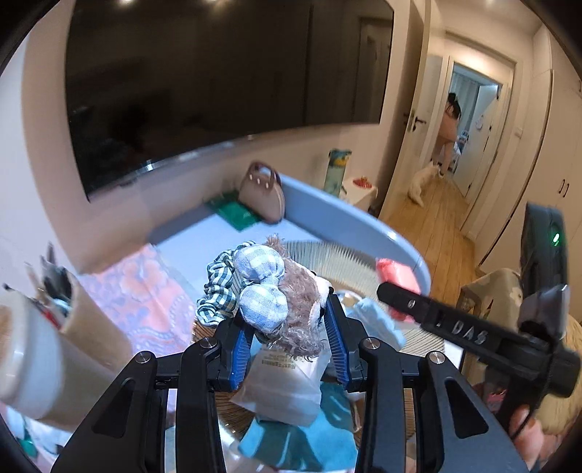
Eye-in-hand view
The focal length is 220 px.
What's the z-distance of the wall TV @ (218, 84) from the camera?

246 mm.

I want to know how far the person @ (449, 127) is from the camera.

2367 mm.

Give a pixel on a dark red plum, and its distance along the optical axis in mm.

Dark red plum not found.

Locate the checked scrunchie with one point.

(218, 291)

